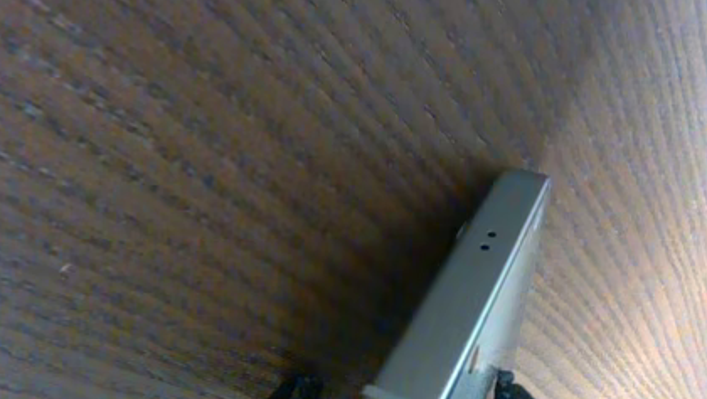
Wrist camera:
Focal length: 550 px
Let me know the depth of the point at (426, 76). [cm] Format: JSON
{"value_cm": 7.5}

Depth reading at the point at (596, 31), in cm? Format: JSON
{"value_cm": 8.5}

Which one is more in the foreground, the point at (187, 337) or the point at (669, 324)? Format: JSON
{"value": "point at (187, 337)"}

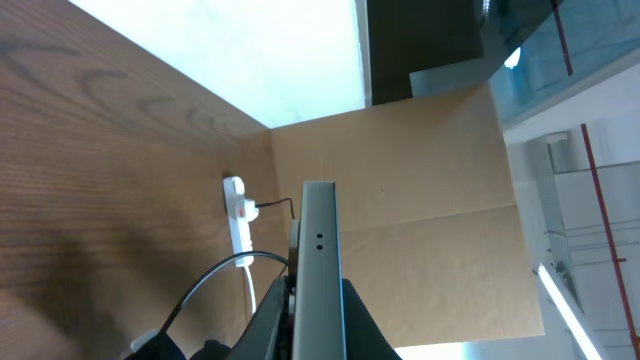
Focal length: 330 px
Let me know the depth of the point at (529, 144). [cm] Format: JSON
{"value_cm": 344.5}

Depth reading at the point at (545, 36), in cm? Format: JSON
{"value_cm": 249.6}

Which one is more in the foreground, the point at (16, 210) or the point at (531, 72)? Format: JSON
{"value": "point at (16, 210)"}

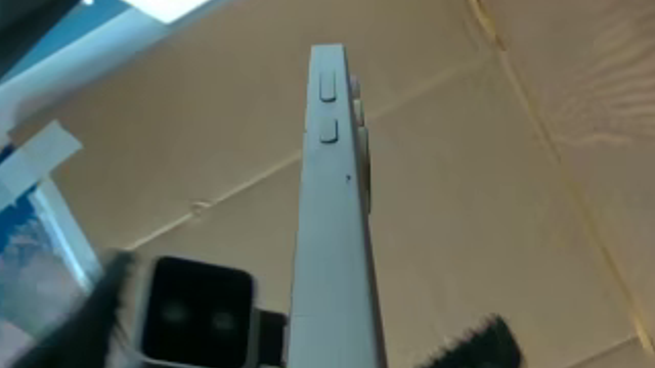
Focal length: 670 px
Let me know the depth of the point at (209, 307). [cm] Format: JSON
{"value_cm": 23.5}

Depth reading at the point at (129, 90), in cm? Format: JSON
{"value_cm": 87.1}

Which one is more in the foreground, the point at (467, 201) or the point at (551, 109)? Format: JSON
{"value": "point at (551, 109)"}

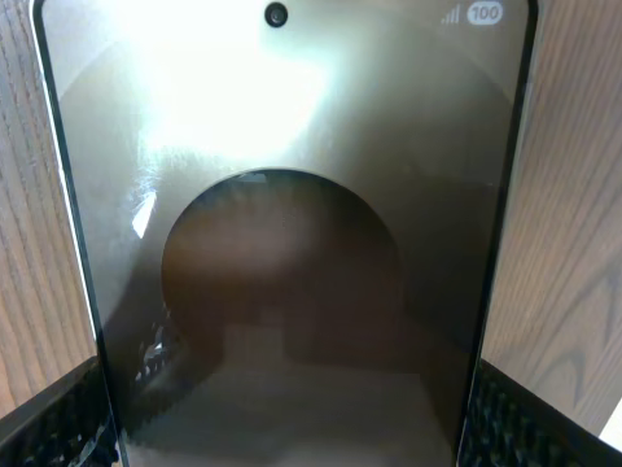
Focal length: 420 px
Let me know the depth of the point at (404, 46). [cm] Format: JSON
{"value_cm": 6.9}

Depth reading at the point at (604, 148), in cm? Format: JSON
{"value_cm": 26.7}

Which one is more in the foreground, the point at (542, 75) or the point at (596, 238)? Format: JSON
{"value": "point at (542, 75)"}

